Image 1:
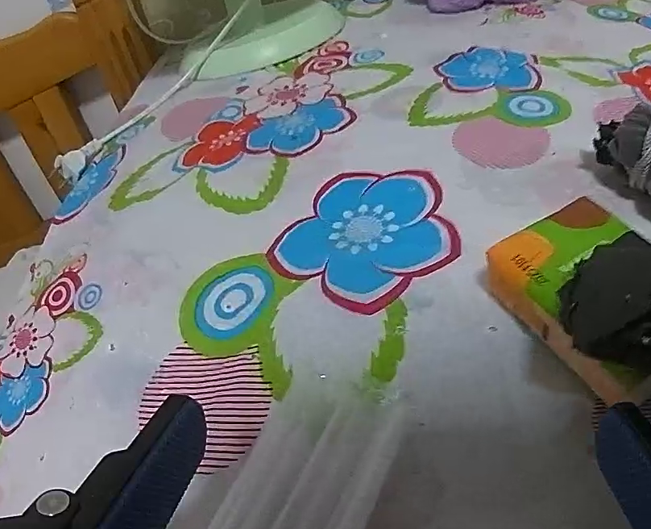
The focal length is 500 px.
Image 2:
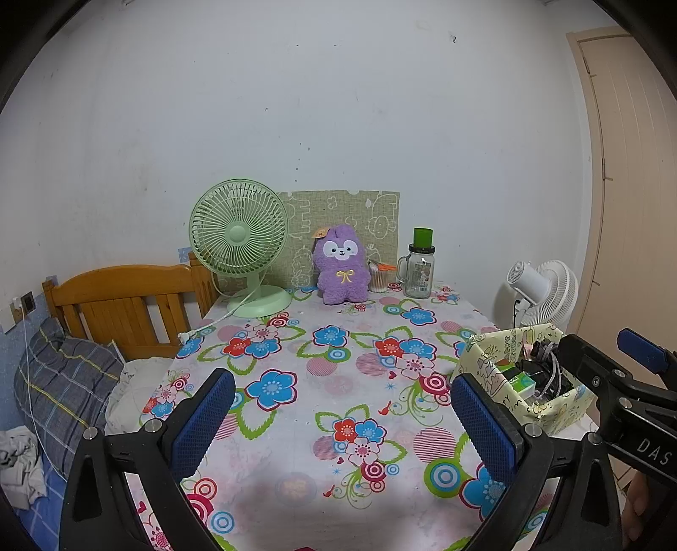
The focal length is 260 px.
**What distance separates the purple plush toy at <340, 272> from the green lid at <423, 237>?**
23.2 cm

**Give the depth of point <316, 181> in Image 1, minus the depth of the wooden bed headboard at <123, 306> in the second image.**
-41.5 cm

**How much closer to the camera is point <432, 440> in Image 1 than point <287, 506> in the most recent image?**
5.8 cm

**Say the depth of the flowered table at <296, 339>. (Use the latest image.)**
51.7 cm

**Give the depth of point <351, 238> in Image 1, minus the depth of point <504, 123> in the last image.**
-42.3 cm

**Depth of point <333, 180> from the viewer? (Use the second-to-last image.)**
26.0 cm

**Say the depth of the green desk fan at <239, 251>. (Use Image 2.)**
50.3 cm

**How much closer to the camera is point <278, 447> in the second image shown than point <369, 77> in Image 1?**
6.4 cm

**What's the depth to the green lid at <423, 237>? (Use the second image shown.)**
64.3 cm

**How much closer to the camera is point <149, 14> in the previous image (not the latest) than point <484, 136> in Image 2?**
12.4 cm

